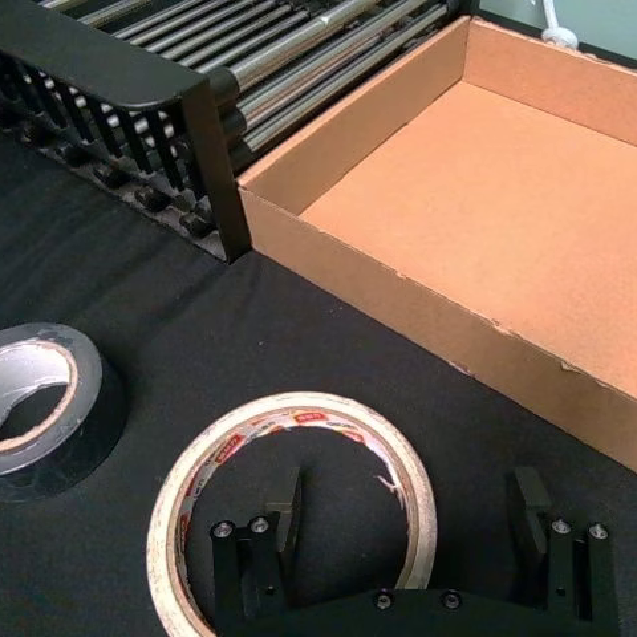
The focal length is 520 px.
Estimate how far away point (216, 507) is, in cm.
17.9
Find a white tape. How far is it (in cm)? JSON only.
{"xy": [283, 412], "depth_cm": 19.5}
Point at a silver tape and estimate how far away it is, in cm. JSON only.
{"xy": [23, 358], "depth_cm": 19.2}
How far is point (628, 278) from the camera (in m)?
0.24
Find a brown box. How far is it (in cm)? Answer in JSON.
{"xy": [566, 219], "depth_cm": 26.7}
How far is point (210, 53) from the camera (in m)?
0.34
